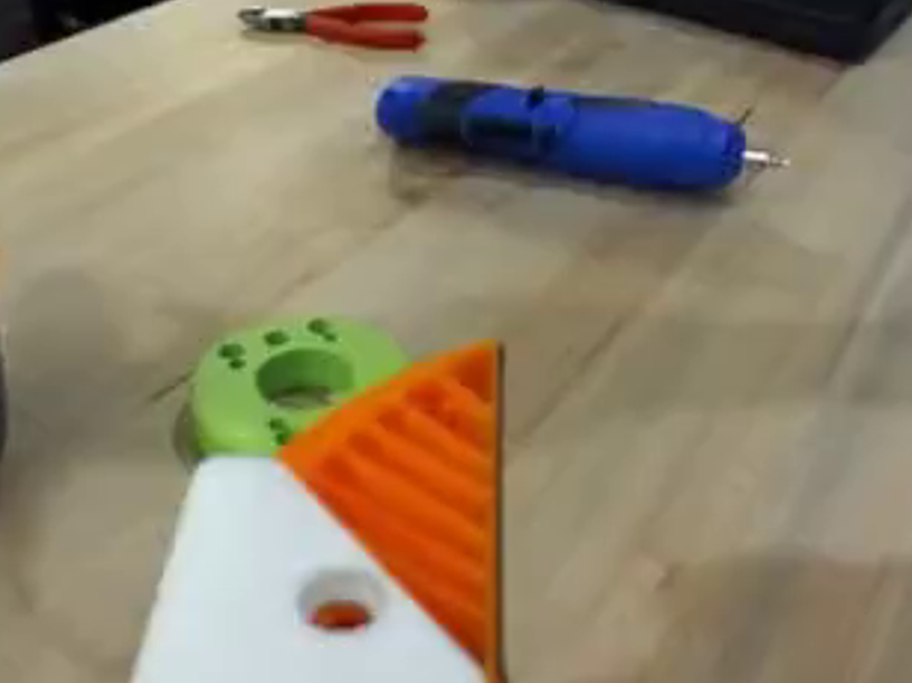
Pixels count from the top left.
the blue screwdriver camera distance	58.0 centimeters
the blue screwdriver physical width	4.3 centimeters
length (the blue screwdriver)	24.0 centimeters
